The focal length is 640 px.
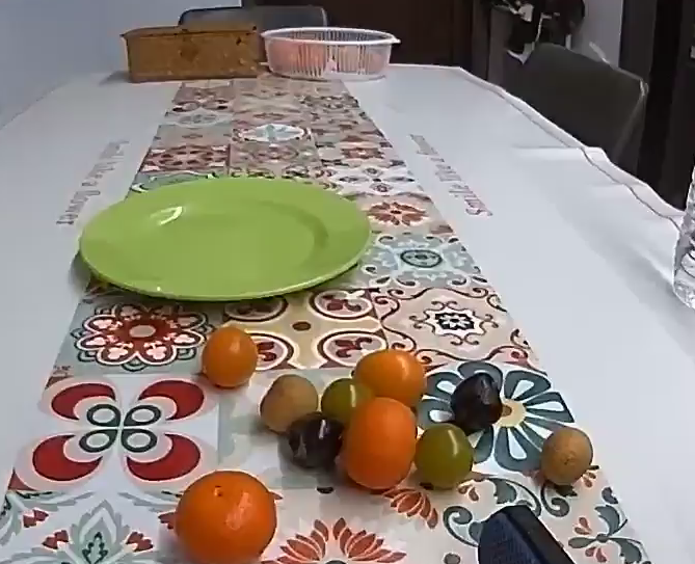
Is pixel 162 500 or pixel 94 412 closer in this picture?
pixel 162 500

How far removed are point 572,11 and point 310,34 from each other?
132.3cm

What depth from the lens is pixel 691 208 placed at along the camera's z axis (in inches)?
17.48

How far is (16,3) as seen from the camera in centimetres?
179.9

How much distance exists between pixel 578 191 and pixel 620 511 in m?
0.463

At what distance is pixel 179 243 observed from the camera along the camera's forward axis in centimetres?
48.5

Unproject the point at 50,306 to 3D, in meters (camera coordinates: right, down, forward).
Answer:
(-0.201, 0.015, 0.401)

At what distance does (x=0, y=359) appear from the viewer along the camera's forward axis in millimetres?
343

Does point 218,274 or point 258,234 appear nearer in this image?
point 218,274

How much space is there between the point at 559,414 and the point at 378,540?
0.449 feet

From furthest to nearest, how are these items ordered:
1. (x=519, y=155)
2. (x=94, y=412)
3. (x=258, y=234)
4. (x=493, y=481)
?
(x=519, y=155) → (x=258, y=234) → (x=94, y=412) → (x=493, y=481)

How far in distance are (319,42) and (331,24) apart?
1.491m

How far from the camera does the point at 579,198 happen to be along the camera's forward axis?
0.650m

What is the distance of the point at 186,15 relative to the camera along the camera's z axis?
1402mm

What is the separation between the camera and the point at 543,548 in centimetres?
9.3

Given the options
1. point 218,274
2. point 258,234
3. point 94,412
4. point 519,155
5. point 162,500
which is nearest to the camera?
point 162,500

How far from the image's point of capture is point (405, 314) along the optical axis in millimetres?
419

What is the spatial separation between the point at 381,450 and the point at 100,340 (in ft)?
0.663

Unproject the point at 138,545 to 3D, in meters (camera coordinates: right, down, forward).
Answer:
(-0.084, 0.110, 0.239)

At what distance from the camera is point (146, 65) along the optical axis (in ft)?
3.689

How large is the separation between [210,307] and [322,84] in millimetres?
774

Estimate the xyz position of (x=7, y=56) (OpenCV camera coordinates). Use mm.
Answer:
(-1123, -804, 1872)

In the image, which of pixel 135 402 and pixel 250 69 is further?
pixel 250 69
